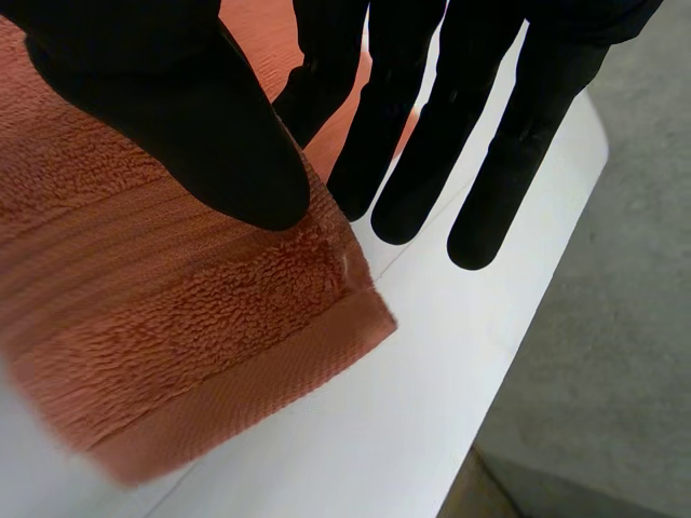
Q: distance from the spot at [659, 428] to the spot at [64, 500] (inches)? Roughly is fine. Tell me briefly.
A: approx 42 inches
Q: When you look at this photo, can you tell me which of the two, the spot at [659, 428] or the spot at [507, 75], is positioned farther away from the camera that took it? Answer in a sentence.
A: That would be the spot at [659, 428].
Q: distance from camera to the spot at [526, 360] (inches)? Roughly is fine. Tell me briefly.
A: Depth: 38 inches.
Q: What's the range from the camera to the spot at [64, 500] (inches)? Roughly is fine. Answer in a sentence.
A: Its depth is about 6 inches.
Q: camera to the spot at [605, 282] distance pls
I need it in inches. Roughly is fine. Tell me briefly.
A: About 30 inches.
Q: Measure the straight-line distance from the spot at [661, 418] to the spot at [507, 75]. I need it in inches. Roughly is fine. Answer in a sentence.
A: I get 31 inches.
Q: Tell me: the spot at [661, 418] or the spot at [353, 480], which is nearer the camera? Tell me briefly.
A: The spot at [353, 480], I think.
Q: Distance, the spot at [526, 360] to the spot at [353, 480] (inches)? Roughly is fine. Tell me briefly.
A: approx 34 inches
